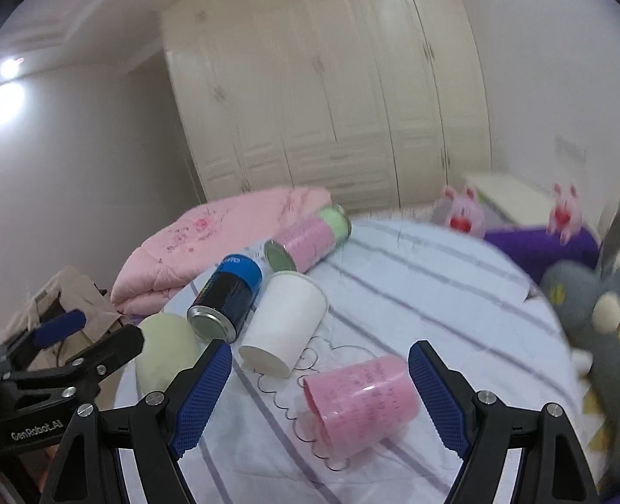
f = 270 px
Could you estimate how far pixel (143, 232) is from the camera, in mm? 2649 mm.
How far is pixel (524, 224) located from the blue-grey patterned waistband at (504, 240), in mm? I don't see a blue-grey patterned waistband.
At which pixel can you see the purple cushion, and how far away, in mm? (542, 245), 518 mm
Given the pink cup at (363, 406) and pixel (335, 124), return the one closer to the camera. The pink cup at (363, 406).
